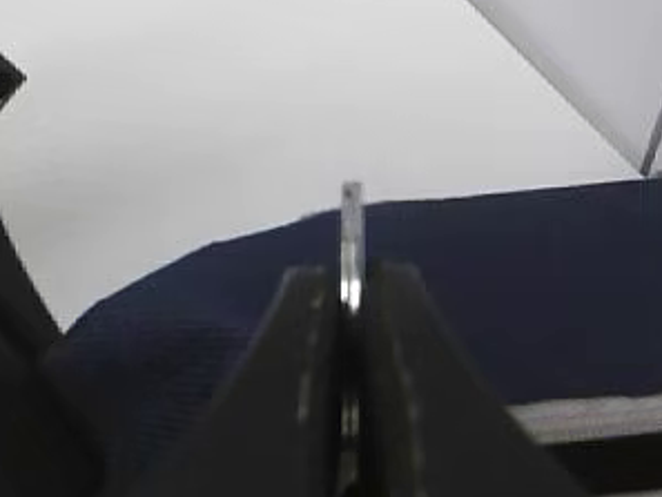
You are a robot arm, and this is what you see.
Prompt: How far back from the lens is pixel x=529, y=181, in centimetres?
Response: 54.6 centimetres

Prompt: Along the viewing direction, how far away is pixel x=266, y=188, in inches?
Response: 21.3 inches

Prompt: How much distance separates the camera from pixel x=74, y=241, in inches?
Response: 20.4 inches

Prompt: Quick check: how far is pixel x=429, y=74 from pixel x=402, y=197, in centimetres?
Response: 8.8 centimetres

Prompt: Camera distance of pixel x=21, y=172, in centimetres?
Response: 54.7 centimetres

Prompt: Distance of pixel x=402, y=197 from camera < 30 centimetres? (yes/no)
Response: No

